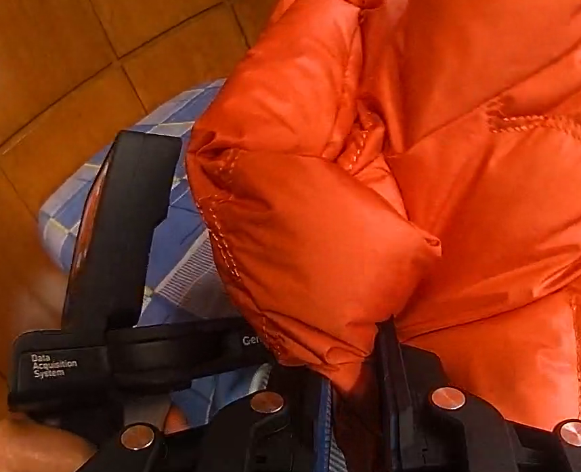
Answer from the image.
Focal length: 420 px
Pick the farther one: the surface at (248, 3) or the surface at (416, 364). surface at (248, 3)
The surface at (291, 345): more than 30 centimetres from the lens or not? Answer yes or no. No.
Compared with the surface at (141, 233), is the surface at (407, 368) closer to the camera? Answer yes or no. Yes.
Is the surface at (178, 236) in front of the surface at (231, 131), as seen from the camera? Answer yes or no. No.
